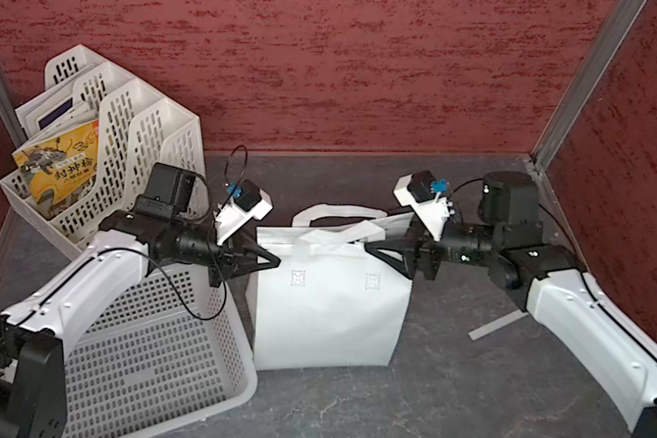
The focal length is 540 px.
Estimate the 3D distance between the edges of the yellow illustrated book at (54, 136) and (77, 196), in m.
0.135
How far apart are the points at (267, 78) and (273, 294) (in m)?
0.499
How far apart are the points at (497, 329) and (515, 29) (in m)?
0.565
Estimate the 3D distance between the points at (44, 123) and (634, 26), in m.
1.079
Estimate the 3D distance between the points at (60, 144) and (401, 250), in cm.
61.6
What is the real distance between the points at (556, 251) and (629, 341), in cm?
14.7
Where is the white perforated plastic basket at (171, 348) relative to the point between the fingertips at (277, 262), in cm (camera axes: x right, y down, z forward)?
-18.1, 16.3, 13.3
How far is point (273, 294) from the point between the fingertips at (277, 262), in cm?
5.2
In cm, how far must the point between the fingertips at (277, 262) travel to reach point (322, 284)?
7.6
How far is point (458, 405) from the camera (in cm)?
87.7
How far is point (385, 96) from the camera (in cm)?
114.4
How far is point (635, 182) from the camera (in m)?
0.973
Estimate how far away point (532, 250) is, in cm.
63.3
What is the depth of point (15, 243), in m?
1.087
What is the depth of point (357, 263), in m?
0.788
